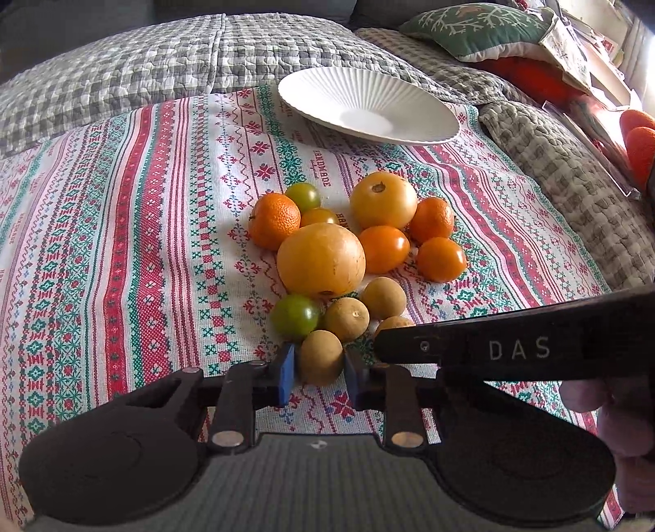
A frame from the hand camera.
- the big yellow fruit located at 321,261, width
[cm] Number only.
= 5
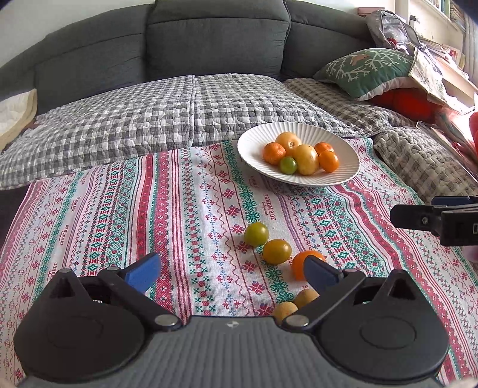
- the green tomato located at 256,235, width
[cm] Number only.
= 3
